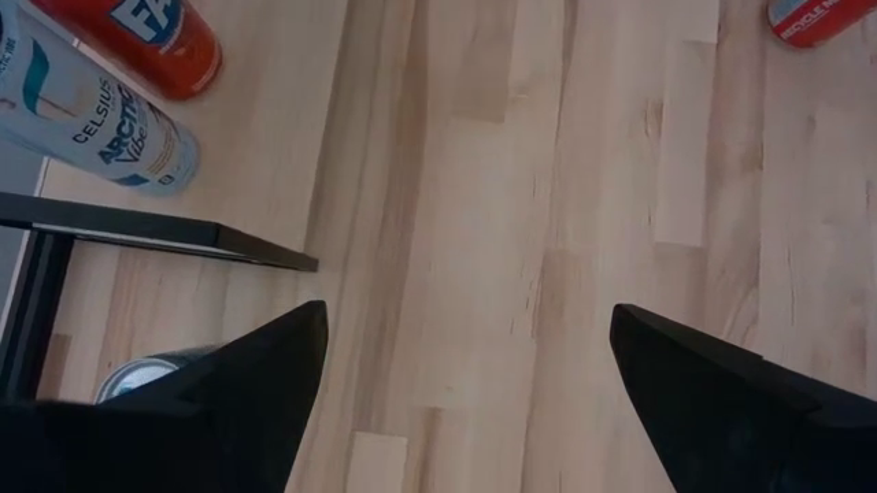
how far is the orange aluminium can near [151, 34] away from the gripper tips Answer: 28.1 centimetres
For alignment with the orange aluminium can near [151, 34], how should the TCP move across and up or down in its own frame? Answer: 18.4 centimetres to the left; 8.7 centimetres up
